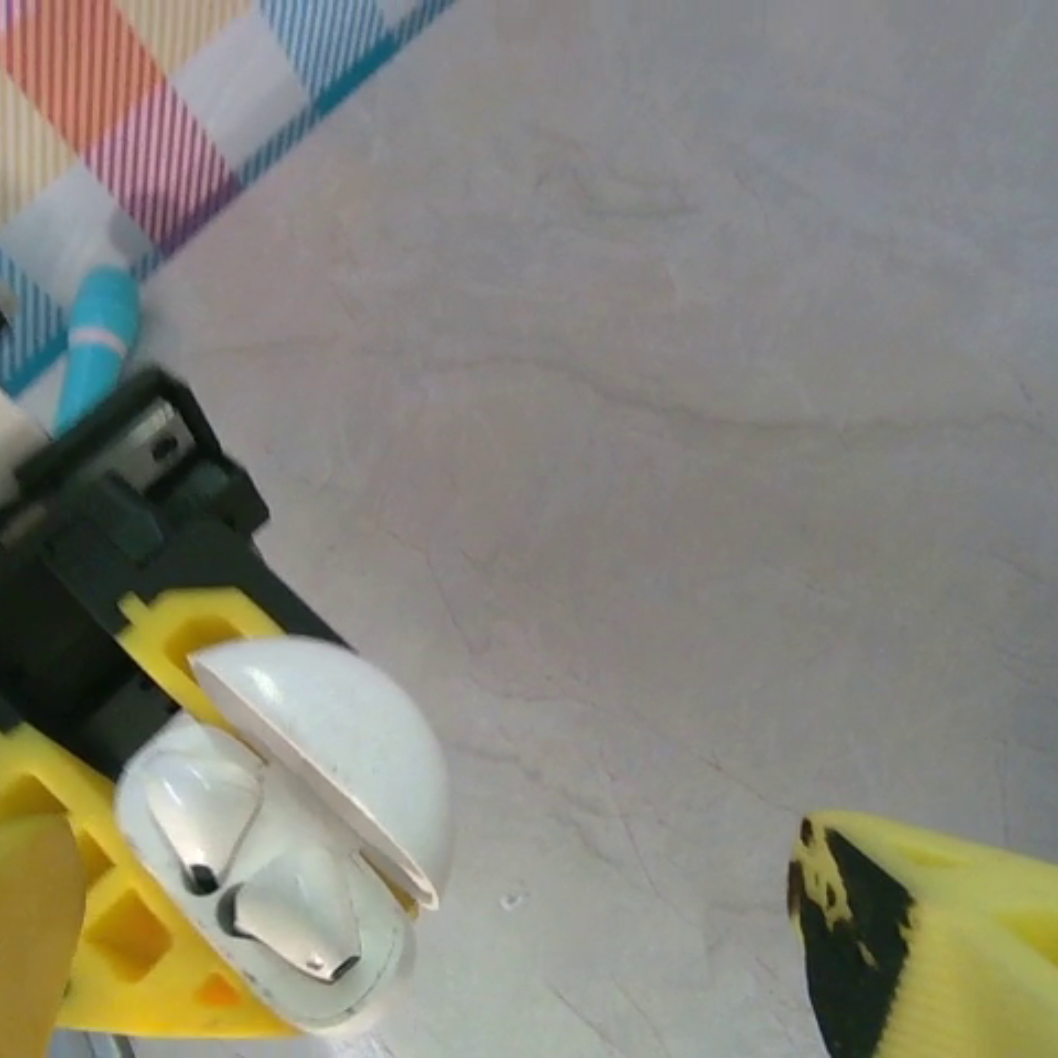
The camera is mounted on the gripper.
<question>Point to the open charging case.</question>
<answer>(333, 759)</answer>
